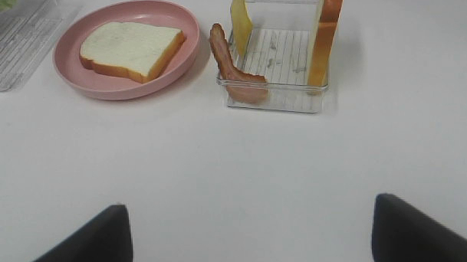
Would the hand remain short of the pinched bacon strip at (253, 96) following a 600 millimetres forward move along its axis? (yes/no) no
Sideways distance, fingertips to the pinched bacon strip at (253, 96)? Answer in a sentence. Compared with the fingertips, the pinched bacon strip at (253, 96) sits off to the side by 1.7 centimetres to the right.
